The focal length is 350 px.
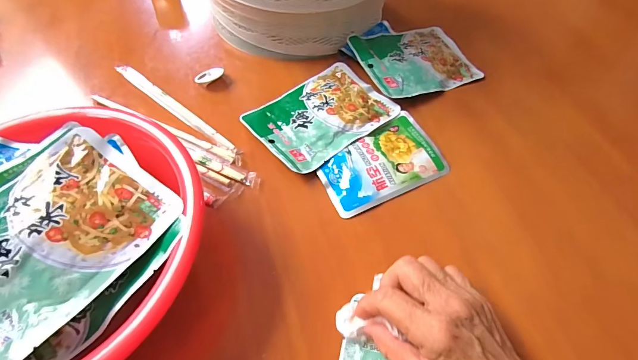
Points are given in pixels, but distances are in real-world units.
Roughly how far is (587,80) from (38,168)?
584mm

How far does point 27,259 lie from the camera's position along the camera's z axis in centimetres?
21.8

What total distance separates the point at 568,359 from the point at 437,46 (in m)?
0.367

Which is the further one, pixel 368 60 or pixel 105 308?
pixel 368 60

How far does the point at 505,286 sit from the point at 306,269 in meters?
0.170

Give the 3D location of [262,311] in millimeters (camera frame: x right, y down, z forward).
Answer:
(-46, 106, 280)

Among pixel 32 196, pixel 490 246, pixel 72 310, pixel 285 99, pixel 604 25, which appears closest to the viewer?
pixel 72 310

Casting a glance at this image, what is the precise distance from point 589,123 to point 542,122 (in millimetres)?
55

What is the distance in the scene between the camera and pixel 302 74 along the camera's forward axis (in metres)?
0.435

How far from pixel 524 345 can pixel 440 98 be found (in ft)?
0.898

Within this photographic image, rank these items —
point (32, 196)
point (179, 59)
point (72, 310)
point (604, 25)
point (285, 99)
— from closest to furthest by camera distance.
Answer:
1. point (72, 310)
2. point (32, 196)
3. point (285, 99)
4. point (179, 59)
5. point (604, 25)

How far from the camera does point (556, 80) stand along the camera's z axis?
437mm

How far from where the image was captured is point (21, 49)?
475mm

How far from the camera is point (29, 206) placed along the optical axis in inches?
9.18

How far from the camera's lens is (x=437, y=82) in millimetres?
420

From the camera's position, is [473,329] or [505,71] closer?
[473,329]

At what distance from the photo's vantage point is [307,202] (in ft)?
1.095

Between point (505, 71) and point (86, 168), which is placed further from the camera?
point (505, 71)

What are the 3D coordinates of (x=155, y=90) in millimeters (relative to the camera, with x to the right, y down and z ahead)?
(-196, -107, 413)

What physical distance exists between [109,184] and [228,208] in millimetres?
106

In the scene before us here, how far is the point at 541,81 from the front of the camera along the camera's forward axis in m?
0.433

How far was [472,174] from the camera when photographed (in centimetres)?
35.7

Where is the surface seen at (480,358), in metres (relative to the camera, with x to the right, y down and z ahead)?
(0.097, 0.107, 0.206)
